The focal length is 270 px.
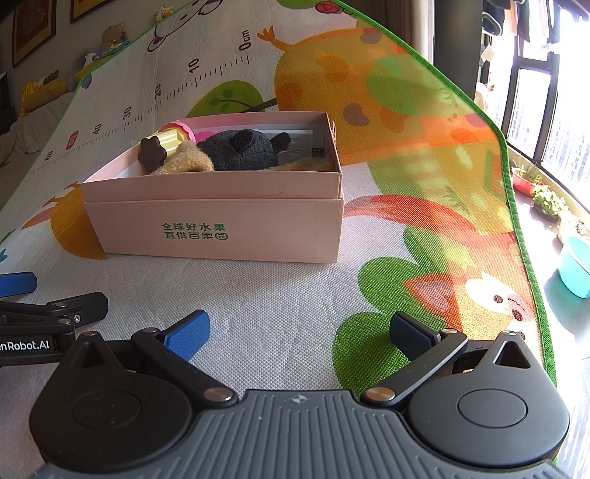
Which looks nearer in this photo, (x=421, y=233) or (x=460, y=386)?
(x=460, y=386)

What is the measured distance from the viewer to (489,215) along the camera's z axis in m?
0.25

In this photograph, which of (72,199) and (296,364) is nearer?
(296,364)

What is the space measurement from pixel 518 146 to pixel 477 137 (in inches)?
110.87

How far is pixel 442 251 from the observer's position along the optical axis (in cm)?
21.0

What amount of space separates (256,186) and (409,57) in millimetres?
364

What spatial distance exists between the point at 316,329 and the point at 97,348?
11.6 cm

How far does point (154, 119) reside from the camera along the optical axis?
432 mm

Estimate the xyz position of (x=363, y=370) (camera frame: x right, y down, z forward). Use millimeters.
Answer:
(33, 65, 132)

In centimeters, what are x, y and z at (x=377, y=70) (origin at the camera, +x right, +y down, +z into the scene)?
(11.4, -26.1, 33.5)

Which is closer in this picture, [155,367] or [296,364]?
[155,367]

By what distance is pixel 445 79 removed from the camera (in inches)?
12.71

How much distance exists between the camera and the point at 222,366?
13.2 centimetres

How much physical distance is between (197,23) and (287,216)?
0.52 m

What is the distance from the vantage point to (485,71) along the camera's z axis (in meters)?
2.18

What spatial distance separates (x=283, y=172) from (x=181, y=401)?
5.20 inches

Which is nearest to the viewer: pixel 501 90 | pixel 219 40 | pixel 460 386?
pixel 460 386

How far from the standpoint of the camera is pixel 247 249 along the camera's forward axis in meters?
0.19

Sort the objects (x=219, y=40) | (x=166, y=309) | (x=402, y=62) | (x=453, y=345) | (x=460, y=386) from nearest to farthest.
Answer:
(x=460, y=386)
(x=453, y=345)
(x=166, y=309)
(x=402, y=62)
(x=219, y=40)

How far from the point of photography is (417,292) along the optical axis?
0.17 m

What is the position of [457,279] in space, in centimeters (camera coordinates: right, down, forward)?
(12.0, 2.4, 18.5)

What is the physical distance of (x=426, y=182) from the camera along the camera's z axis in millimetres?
297

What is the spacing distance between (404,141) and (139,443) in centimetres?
38.9
